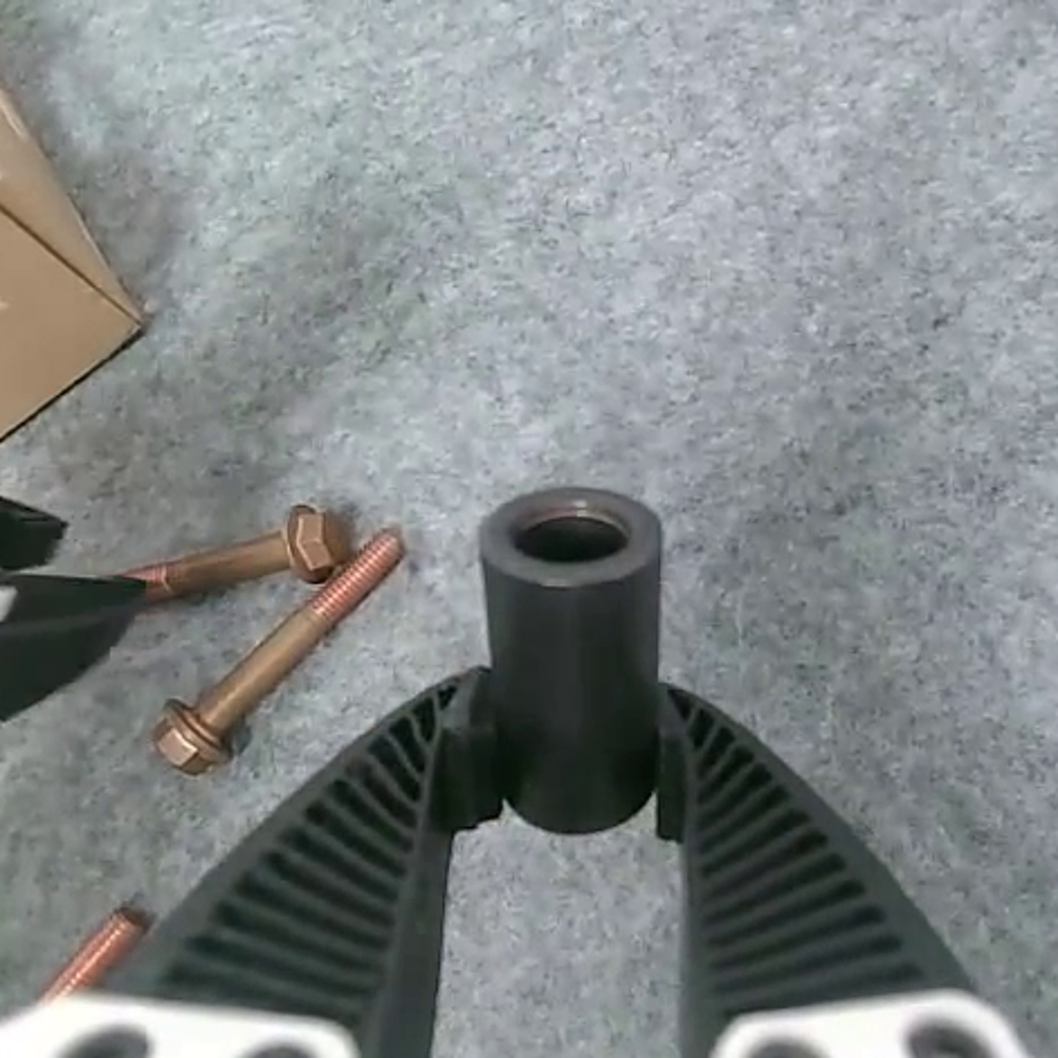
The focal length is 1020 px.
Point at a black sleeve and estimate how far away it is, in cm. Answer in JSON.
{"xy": [567, 630], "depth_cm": 10.9}
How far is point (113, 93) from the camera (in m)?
0.36
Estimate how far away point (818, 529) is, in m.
0.24
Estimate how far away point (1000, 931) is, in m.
0.20
